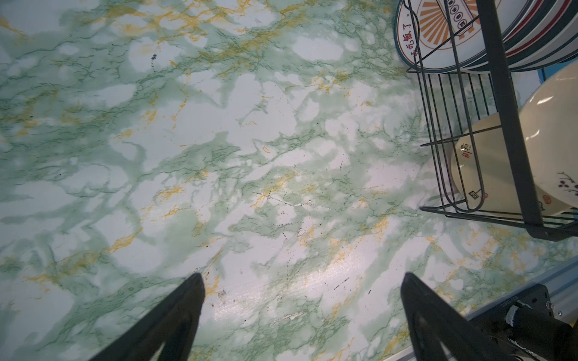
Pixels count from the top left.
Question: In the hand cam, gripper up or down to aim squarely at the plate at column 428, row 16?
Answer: Up.

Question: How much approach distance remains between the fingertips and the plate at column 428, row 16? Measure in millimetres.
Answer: Around 334 mm.

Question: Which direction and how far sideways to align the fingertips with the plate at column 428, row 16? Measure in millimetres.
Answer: 210 mm to the right.

